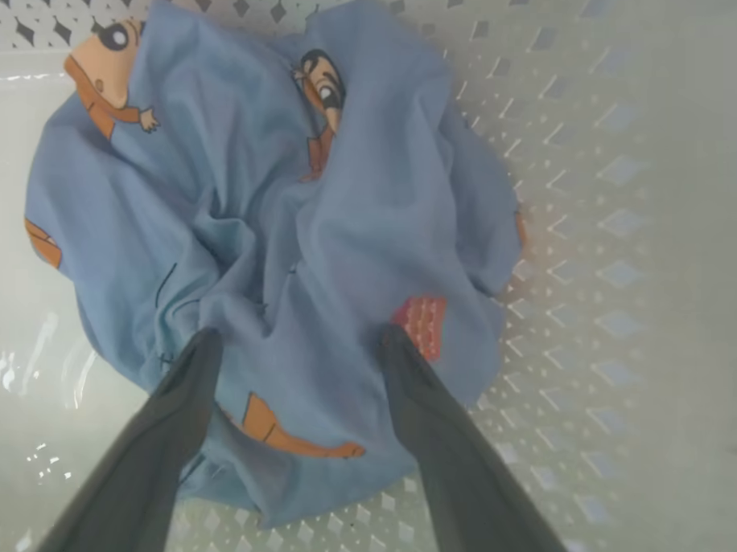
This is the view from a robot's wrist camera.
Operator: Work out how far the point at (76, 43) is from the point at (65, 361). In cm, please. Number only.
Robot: 12.1
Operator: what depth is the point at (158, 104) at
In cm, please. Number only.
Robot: 10.3
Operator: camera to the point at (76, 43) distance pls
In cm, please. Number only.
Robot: 12.0
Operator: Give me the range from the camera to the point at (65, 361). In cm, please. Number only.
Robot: 14.6
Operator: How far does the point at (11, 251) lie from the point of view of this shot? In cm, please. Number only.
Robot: 13.3
